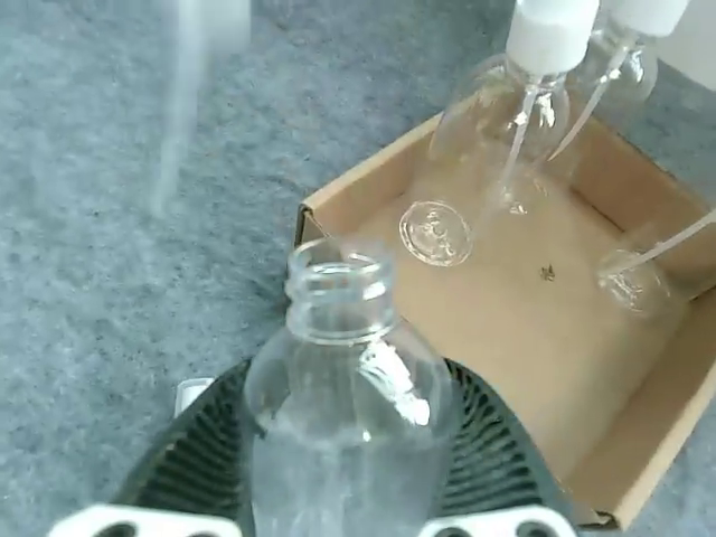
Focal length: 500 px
Query: Are the camera and the point at (1, 278) more than 30cm apart? Answer yes or no.
Result: no
Query: what is distance between the point at (1, 278) and the point at (41, 357)
No need to be exact.
Result: The real-world distance between the point at (1, 278) and the point at (41, 357) is approximately 4cm.
Query: Is it more than 10cm from the camera to the point at (264, 253)? Answer yes or no.
Result: yes
Query: What distance separates the point at (264, 253) from the point at (167, 346)? No need to be exact.
Result: The segment joining the point at (264, 253) and the point at (167, 346) has a length of 6cm.
Query: What's the range from the camera to the point at (450, 39)? No need to be exact.
Result: The scene depth at the point at (450, 39) is 32cm.
Query: The point at (99, 496) or the point at (167, 346), which one's closer?
Result: Between the point at (99, 496) and the point at (167, 346), the nearer to the camera turns out to be the point at (99, 496).
Query: How far back from the lens is the point at (250, 327)? No need to be exact.
Result: The distance from the camera to the point at (250, 327) comes out to 20cm.
